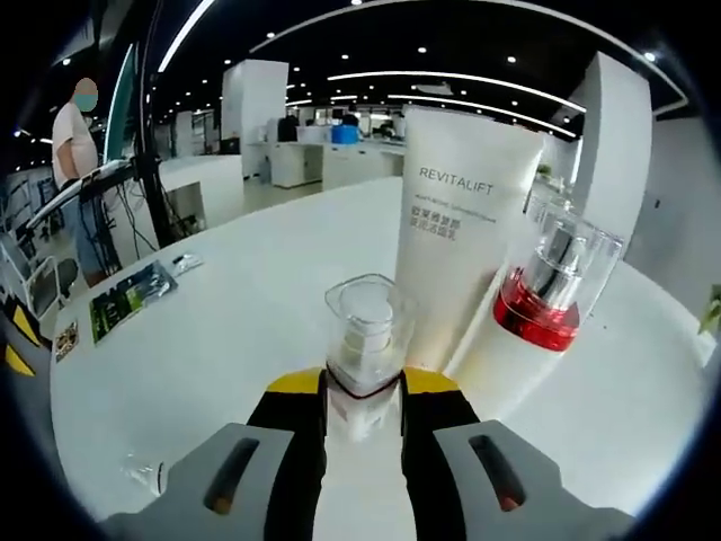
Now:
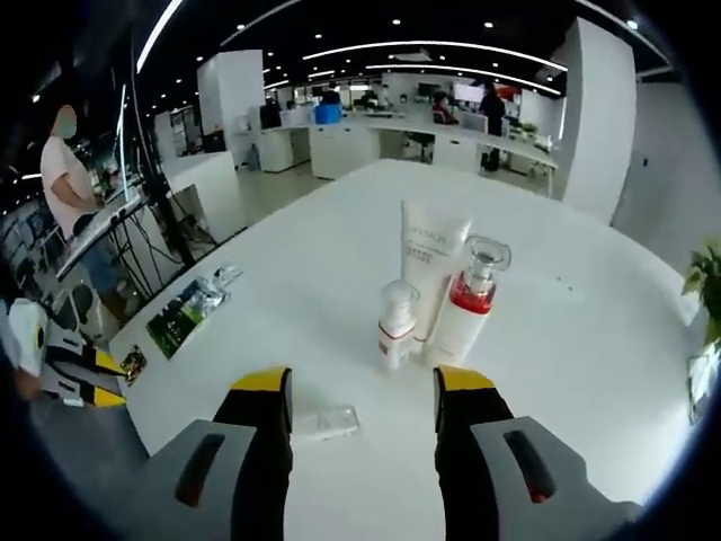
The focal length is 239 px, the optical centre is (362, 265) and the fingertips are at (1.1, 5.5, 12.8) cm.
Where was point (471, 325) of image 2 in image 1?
[528, 368]
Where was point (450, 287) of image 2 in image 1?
[494, 293]
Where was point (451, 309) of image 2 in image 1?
[493, 336]
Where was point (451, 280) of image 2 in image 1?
[496, 277]
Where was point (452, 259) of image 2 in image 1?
[502, 231]
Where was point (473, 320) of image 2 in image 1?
[535, 360]
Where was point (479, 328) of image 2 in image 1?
[542, 375]
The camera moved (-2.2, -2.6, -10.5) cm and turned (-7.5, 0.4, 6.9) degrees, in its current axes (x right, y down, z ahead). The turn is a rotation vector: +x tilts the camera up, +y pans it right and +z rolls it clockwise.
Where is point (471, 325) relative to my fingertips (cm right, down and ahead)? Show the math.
Same point in image 1: (528, 368)
Lens distortion: too large to triangulate
Estimated depth ≈ 18.1 cm
Right of the camera ≈ 9.2 cm
Down from the camera ≈ 5.0 cm
Offset = (right, down, depth) - fingertips = (9.2, 5.0, 18.1) - (1.1, 5.5, 12.8) = (8.1, -0.5, 5.3) cm
Between the fingers? no
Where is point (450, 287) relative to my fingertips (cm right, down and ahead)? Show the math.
Same point in image 1: (494, 293)
Lens distortion: significant, but it mostly cancels in the depth
Without the rotation = (494, 293) rotated by (7.5, -0.4, -6.9) degrees = (492, 246)
Shift in x = 492 - 450 = 42 px
Pixels from centre = 492 - 362 = 130 px
Depth = (focal length · move right - pixels from centre · move ahead) / shift = (239 · (-2.2) - 130 · (-10.5)) / 42 = (-525.8 - (-1365)) / 42 = 839.2 / 42 = 20.0 cm
Right of the camera ≈ 7.7 cm
Down from the camera ≈ 2.0 cm
Offset = (right, down, depth) - fingertips = (7.7, 2.0, 20.0) - (1.1, 5.5, 12.8) = (6.6, -3.5, 7.2) cm
Between the fingers? no
